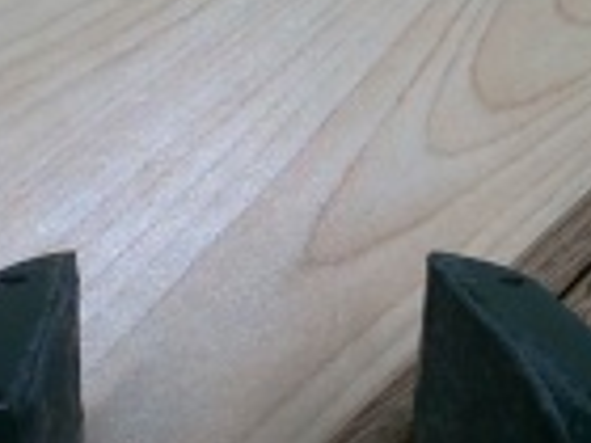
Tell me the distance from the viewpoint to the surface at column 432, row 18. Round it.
Roughly 17 cm from the viewpoint.

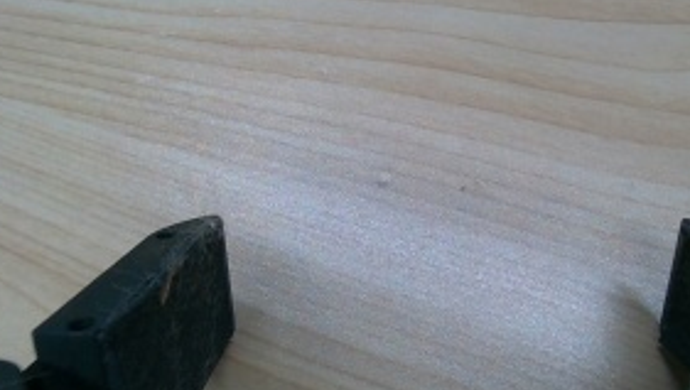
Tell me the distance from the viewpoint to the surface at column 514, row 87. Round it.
Roughly 13 cm from the viewpoint.

